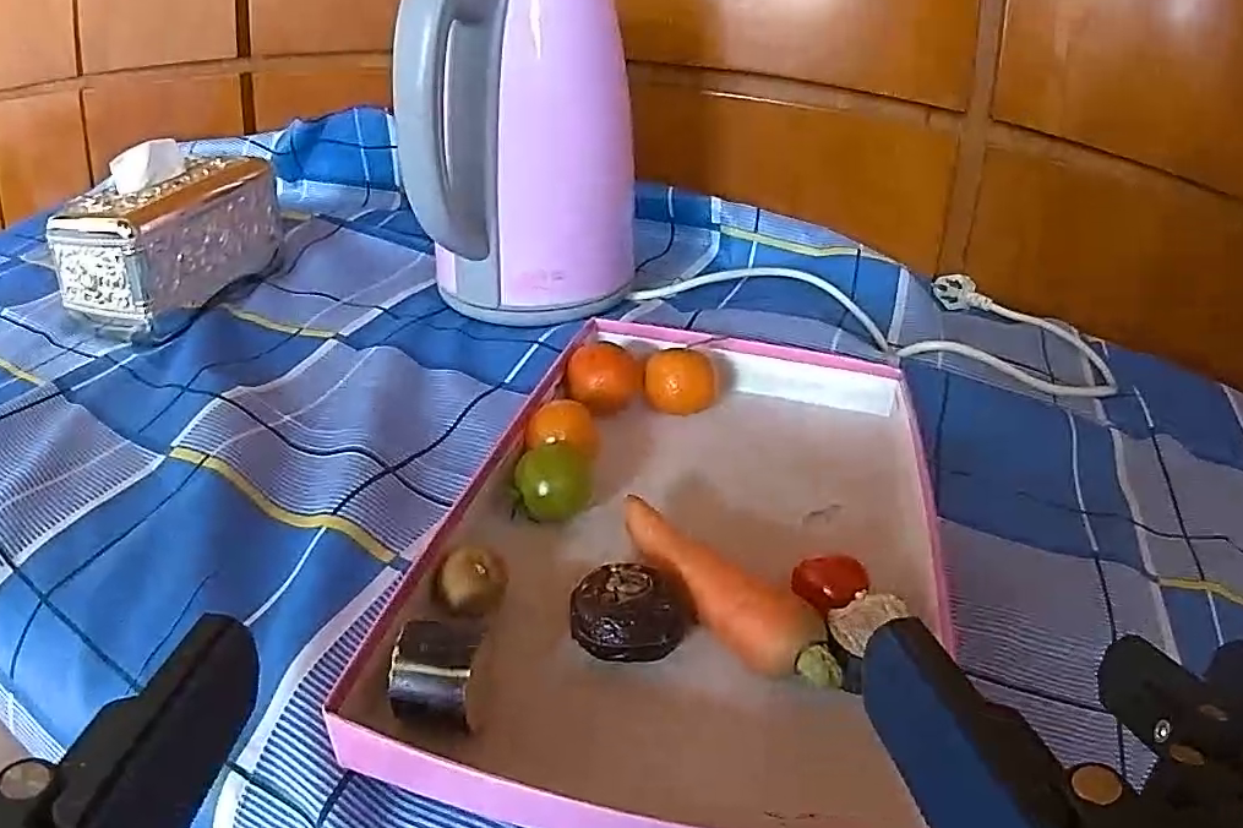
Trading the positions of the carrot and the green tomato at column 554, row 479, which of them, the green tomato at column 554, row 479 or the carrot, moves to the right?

the green tomato

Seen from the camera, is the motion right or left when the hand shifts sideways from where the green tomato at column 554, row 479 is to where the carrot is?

right

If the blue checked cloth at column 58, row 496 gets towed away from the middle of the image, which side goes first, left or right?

left

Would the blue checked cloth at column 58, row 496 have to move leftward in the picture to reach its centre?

no

